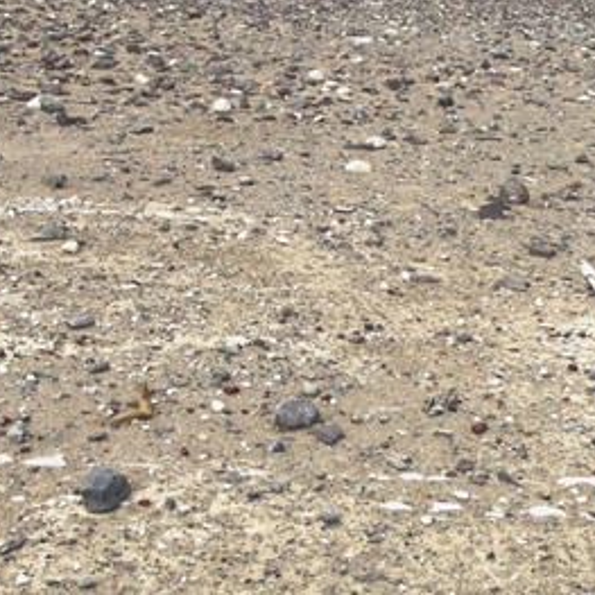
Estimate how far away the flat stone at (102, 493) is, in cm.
370.5
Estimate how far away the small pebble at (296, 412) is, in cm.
419.5
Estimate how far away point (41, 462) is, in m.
3.904
